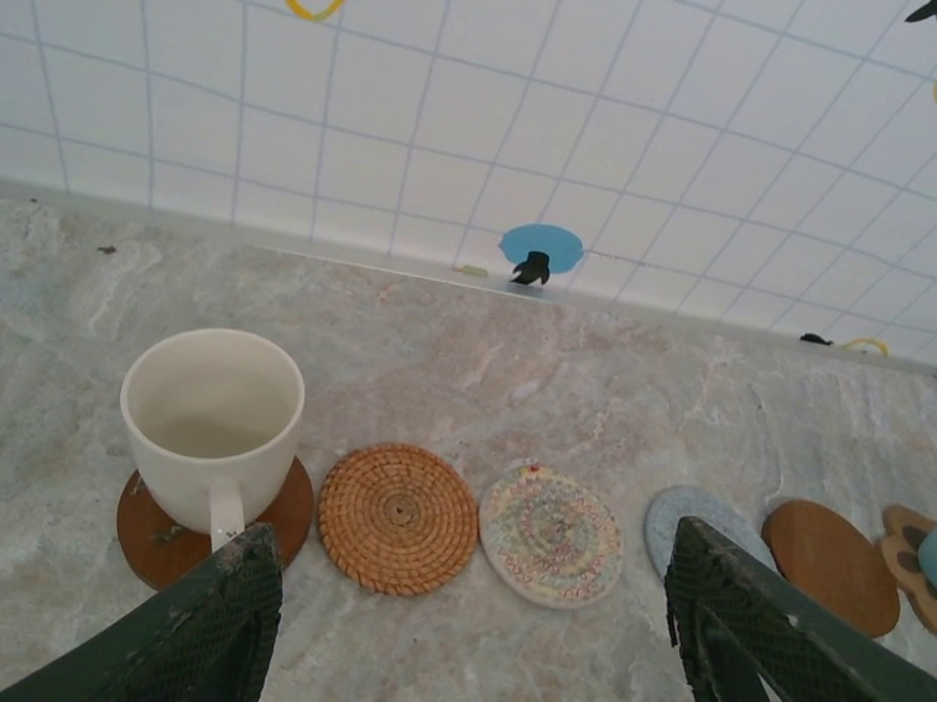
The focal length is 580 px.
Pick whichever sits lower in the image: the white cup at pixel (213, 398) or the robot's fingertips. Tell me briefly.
The robot's fingertips are lower in the image.
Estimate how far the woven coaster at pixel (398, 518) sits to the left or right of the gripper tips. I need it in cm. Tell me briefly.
Something like 5 cm left.
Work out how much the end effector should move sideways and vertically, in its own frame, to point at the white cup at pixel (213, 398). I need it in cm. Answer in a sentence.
To line the gripper up with the white cup at pixel (213, 398) in its own frame, it should move 14 cm left and 10 cm down.
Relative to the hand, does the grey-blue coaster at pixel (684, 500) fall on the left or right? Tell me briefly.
right
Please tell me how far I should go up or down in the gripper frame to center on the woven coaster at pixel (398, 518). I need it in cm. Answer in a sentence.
The TCP, moving up or down in the gripper's frame to center on the woven coaster at pixel (398, 518), needs to go 20 cm down.
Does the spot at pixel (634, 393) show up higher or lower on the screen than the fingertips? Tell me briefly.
In the shot, the spot at pixel (634, 393) appears higher than the fingertips.
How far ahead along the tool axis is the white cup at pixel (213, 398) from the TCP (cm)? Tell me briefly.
20 cm in the pointing direction.
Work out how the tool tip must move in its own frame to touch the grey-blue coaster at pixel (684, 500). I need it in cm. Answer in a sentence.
It's 17 cm right, 24 cm down and 28 cm forward.
